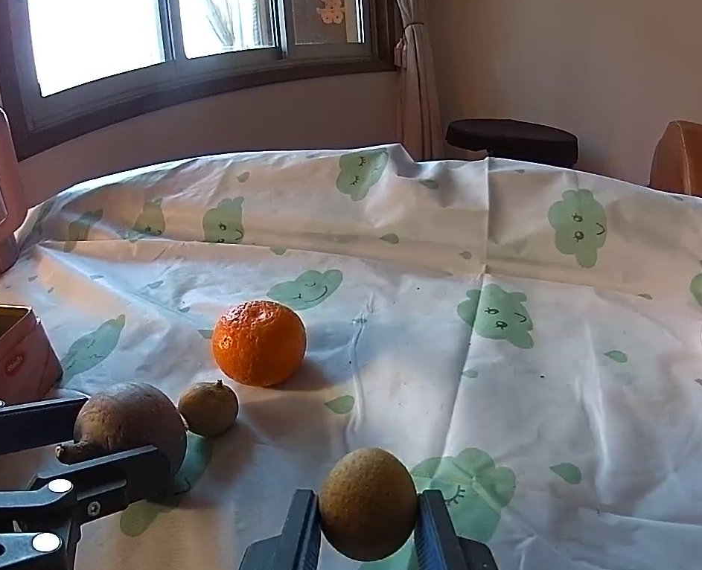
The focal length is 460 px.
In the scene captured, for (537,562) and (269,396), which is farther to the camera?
(269,396)

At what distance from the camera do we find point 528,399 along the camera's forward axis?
19.2 cm

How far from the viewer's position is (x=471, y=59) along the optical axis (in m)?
2.222

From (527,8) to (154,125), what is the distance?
1849mm

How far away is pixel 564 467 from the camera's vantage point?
155 millimetres

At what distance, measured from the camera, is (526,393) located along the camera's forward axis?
0.196 metres

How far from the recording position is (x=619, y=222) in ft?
0.949

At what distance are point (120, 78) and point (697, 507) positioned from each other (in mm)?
1563

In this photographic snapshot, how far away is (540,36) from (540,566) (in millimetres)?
2462

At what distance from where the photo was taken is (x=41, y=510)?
8.9cm

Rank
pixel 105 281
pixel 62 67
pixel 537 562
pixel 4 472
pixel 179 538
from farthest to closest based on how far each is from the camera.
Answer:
pixel 62 67 → pixel 105 281 → pixel 4 472 → pixel 179 538 → pixel 537 562

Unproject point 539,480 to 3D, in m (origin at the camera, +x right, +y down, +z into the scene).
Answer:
(0.072, 0.071, 0.150)

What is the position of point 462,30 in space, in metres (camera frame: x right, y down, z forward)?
(0.575, -1.425, 2.169)

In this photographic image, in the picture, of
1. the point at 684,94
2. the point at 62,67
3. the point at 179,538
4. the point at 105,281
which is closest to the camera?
the point at 179,538

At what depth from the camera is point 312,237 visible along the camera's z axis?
355 mm

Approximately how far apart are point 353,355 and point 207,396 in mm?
77

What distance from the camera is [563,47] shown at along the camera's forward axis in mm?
1896

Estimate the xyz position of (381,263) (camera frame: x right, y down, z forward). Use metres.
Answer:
(0.022, -0.016, 0.327)

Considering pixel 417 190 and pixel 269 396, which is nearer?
pixel 269 396

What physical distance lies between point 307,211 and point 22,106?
112.9 centimetres

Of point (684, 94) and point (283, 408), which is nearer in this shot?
point (283, 408)

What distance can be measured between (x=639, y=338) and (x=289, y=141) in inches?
67.18

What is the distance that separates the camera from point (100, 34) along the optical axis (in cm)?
113.7
